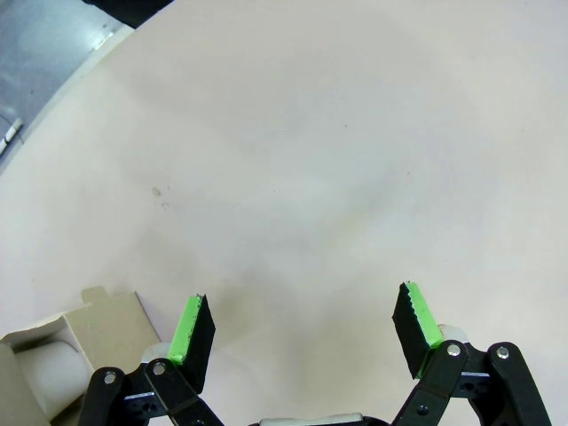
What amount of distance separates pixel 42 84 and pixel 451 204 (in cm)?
209.1

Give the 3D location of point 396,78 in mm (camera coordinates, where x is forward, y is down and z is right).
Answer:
(234, -113, 91)

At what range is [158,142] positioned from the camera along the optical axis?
0.852 feet

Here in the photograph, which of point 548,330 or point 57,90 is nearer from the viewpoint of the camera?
point 548,330

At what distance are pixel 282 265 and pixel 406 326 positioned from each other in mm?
135

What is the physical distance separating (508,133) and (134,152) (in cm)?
32.5

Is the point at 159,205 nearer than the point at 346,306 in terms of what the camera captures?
No

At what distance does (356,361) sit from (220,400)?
0.12 m

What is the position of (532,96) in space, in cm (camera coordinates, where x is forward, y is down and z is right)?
(21.4, -11.0, 22.6)

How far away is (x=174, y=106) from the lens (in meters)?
0.26

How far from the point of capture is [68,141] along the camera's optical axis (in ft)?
0.91

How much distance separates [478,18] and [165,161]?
0.32m

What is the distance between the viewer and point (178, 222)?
0.25 metres

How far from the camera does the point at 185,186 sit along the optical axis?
0.831 ft

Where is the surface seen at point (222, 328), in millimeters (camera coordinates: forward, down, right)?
(241, 88, -49)

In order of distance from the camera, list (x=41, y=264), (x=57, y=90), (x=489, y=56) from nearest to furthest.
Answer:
(x=489, y=56) < (x=41, y=264) < (x=57, y=90)

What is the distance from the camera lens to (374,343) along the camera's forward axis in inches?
8.84

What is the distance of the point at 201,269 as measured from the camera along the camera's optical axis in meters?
0.25

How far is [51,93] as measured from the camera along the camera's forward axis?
1381mm

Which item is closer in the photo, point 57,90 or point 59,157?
point 59,157

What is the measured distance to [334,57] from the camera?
0.24 m

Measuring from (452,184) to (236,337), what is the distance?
0.20 metres

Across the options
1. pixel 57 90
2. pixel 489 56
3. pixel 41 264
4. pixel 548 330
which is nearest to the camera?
pixel 548 330
